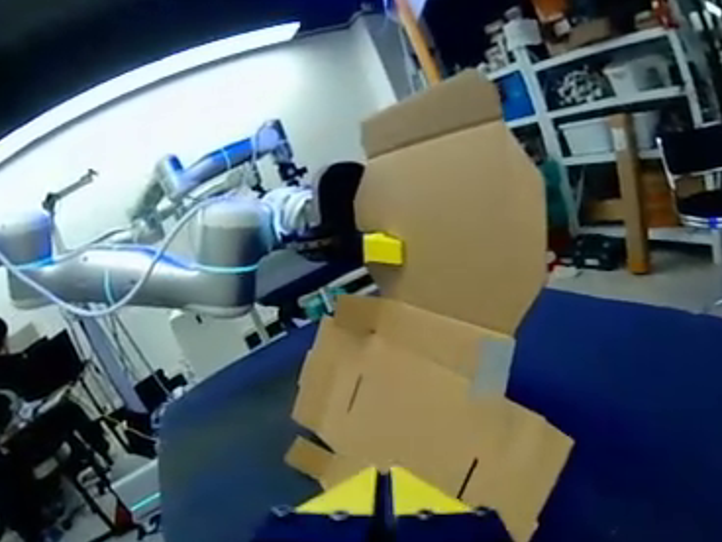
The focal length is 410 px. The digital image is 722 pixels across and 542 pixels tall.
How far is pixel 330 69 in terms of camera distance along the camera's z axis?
3459 mm

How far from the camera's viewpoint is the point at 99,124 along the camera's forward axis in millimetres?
2651

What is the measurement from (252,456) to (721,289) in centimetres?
229.5

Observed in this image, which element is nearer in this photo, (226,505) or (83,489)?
(226,505)

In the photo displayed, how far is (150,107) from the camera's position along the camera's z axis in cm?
282.8

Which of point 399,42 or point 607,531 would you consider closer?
point 607,531

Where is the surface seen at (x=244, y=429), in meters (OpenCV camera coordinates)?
(-0.181, 0.238, 0.579)

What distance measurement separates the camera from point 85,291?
522mm

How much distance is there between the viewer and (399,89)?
138.61 inches

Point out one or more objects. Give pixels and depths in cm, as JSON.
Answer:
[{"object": "box", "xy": [409, 399], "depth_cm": 32.9}]

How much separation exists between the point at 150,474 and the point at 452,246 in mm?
1757

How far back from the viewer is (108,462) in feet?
6.630

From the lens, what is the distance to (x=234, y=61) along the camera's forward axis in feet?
10.172

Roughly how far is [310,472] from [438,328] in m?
0.216

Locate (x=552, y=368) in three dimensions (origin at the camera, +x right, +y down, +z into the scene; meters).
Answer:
(0.230, 0.114, 0.447)

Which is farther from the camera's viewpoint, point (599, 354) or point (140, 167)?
point (140, 167)

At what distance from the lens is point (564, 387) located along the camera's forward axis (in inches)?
15.94

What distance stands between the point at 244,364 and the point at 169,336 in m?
2.426
